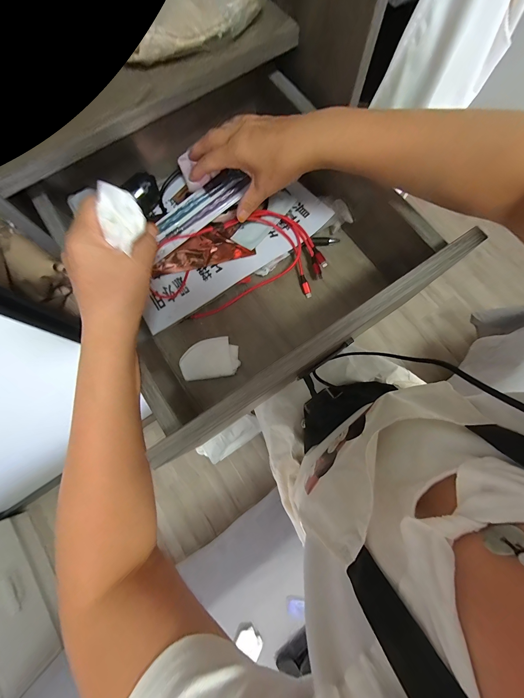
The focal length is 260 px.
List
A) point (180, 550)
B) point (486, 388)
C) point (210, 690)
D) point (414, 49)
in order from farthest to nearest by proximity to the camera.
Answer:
point (180, 550), point (414, 49), point (486, 388), point (210, 690)

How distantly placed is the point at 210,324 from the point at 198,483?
2.806 ft

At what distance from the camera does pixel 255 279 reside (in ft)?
1.21

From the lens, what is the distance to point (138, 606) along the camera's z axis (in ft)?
0.57

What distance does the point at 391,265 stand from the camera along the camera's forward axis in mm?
350

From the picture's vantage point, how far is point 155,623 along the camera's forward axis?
17.5 cm

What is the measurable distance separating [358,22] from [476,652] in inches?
18.52

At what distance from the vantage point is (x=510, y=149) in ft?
0.66

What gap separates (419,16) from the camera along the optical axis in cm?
25.2

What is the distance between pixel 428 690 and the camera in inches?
4.84

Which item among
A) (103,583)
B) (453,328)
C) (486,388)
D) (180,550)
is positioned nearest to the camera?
(103,583)

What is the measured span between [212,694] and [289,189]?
496 mm

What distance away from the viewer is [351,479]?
9.95 inches

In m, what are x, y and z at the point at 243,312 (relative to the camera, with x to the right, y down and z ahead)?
(-0.025, -0.050, 0.361)

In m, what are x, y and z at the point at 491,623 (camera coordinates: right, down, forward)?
(0.112, 0.135, 0.129)

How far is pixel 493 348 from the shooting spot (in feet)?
2.56

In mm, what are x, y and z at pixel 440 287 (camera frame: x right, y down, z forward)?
(791, -274, 1164)

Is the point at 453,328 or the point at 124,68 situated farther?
the point at 453,328

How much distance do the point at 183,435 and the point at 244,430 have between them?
83.4 centimetres

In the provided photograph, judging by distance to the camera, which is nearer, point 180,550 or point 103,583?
point 103,583

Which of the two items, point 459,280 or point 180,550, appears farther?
point 459,280

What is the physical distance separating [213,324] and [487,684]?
34.6 centimetres

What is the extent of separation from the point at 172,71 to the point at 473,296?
1345mm
